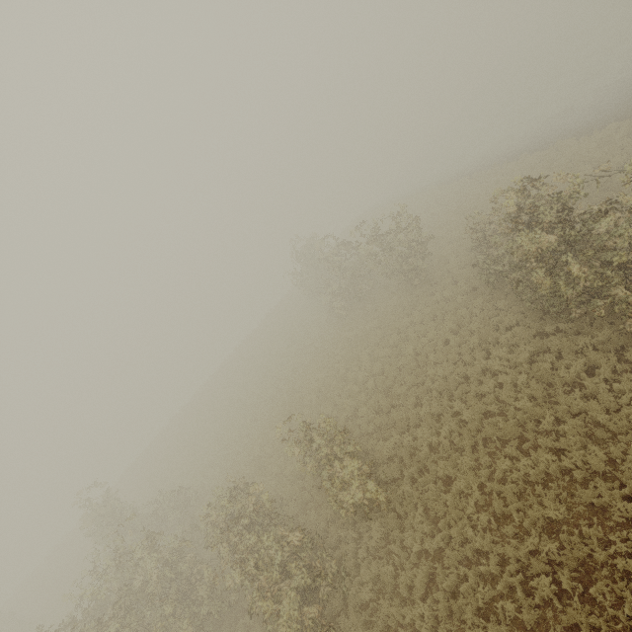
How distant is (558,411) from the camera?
423 inches

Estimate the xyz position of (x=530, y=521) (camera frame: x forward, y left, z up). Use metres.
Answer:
(9.10, -6.19, -5.93)

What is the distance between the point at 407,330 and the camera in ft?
63.1

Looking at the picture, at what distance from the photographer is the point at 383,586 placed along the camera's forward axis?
35.1 feet

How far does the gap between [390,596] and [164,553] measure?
9516mm

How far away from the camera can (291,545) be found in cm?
1157

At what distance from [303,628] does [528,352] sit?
12538 mm

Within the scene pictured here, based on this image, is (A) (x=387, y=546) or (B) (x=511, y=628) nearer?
(B) (x=511, y=628)

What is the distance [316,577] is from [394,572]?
263 centimetres

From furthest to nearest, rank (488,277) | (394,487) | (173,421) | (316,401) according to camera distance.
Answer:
1. (173,421)
2. (316,401)
3. (488,277)
4. (394,487)

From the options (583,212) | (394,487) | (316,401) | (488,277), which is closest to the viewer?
(583,212)

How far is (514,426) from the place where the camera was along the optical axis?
36.8 ft

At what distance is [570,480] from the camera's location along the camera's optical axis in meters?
9.27

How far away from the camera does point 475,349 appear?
48.8ft

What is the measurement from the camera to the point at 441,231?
24.7m

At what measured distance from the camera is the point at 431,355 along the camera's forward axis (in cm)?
1595

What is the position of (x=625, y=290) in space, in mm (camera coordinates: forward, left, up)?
(9391, -9200, 748)

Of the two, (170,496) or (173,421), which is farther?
(173,421)

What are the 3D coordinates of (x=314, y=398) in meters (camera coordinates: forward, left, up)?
(20.92, 0.10, -5.46)

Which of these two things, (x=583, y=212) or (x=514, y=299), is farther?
(x=514, y=299)
